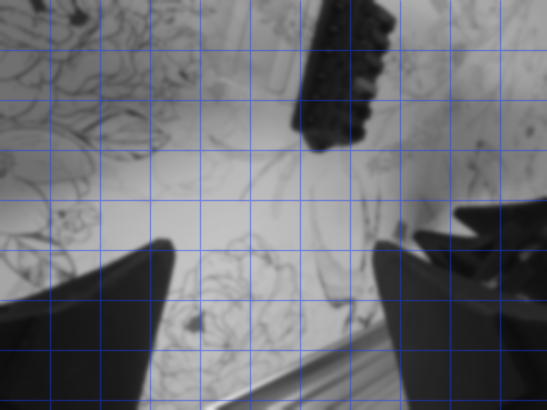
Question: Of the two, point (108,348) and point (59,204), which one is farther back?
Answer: Point (59,204) is further away.

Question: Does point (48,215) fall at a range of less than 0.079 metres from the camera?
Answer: No

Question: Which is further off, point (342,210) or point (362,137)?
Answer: My answer is point (342,210).

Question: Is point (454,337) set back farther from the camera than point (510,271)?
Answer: No

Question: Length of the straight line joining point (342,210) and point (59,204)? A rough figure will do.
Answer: Roughly 0.21 metres in a straight line.

